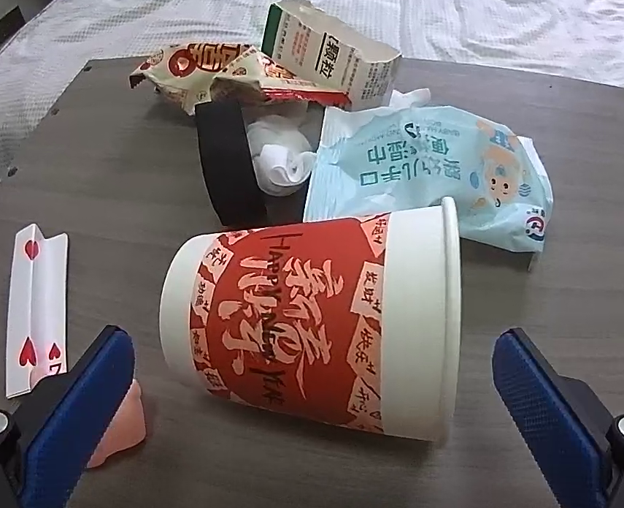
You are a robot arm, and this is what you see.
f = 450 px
Given pixel [223, 313] and pixel [80, 485], the farther one from the lens is pixel [80, 485].
Of pixel [244, 213] and pixel [406, 349], the camera is farther from pixel [244, 213].
In the comparison between pixel [272, 447] and pixel [272, 74], the closer to the camera is pixel [272, 447].
The estimated depth of pixel [39, 414] from the camera is 2.8 in.
